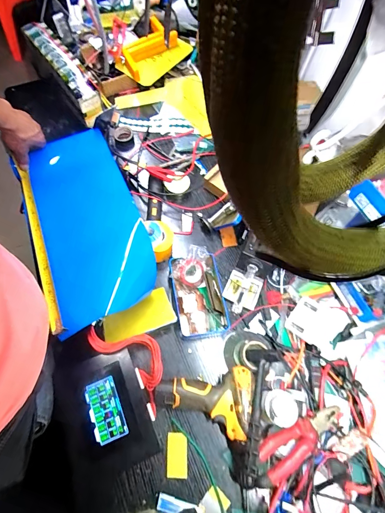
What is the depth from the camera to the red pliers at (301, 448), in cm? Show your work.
Opposite edges: (260, 484), (337, 407)
True span across the view ≈ 19.0 cm
Apparent span = √((337 - 260)² + (484 - 407)²) = 109 px
Focal length ≈ 300 px
Distance from the camera = focal length × true span / apparent span = 300 × 19.0 / 109 = 52.3 cm
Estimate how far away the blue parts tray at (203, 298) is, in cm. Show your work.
Opposite edges: (192, 245), (213, 336)
True span across the view ≈ 20.3 cm
Apparent span = √((213 - 192)² + (336 - 245)²) = 93 px
Distance from the camera = focal length × true span / apparent span = 300 × 20.3 / 93 = 65.5 cm
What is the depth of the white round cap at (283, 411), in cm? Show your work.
Opposite edges: (281, 389), (281, 428)
True span across the view ≈ 6.8 cm
Apparent span = 428 - 389 = 39 px
Distance from the camera = focal length × true span / apparent span = 300 × 6.8 / 39 = 52.3 cm
